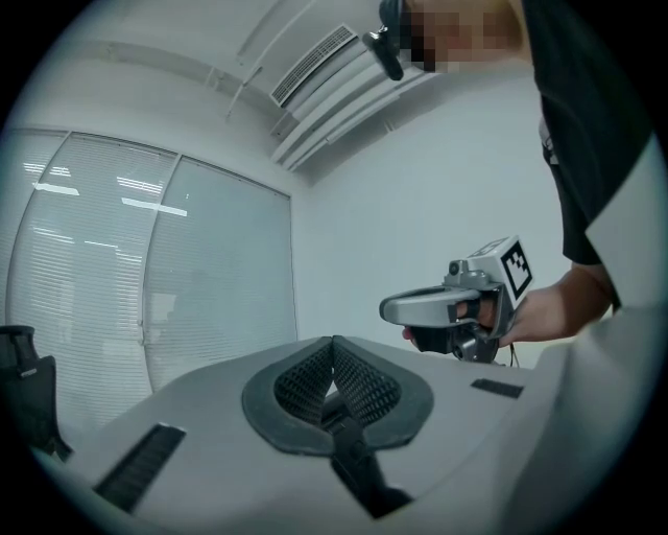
I need to know if point (376, 225) is closer than 0.7 m to the camera.
no
Distance of point (376, 225) relative to point (299, 138)? Answer in a sentence.
distance from point (299, 138) to point (376, 225) is roughly 1.15 m
Estimate depth: point (351, 140). Answer in a sentence.
Point (351, 140) lies at roughly 1.43 m from the camera.
Could you estimate how far point (219, 246) is from the camera? Answer in a sentence.
Point (219, 246) has a depth from the camera of 0.98 m.
